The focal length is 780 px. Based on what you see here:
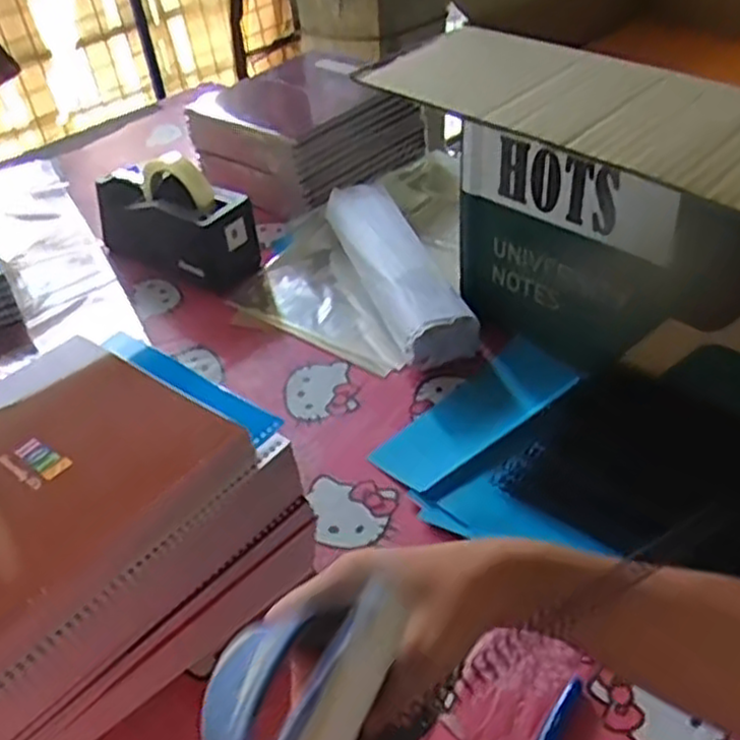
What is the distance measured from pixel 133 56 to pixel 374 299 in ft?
4.922

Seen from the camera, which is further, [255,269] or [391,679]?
[255,269]

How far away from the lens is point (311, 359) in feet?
2.608

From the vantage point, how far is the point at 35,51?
5.845ft

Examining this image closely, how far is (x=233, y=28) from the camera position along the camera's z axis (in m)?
2.138

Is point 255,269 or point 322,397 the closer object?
point 322,397

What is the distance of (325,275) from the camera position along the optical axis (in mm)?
997

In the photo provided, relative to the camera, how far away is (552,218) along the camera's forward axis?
26.80 inches

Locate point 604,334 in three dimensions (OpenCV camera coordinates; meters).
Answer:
(0.212, -0.032, 0.703)

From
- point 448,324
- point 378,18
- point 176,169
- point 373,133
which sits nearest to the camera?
point 448,324

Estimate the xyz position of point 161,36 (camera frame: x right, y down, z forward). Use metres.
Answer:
(-0.540, -0.863, 2.007)

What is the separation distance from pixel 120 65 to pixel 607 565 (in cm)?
197.3

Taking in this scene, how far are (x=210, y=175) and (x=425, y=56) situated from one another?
51.8 cm

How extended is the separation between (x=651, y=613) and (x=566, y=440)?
12.88 inches

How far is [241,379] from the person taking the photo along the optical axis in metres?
0.779

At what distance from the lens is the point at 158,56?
2.036 m

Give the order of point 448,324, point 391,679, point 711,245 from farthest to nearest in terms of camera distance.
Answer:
point 448,324 > point 711,245 > point 391,679

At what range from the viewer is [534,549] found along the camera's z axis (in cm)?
36.7

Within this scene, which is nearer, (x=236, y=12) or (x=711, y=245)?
(x=711, y=245)

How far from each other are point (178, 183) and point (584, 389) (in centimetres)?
50.6

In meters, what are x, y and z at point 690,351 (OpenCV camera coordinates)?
(0.267, -0.016, 0.648)

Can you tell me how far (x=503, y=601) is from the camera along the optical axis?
1.162 ft

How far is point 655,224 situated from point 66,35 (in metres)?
1.680
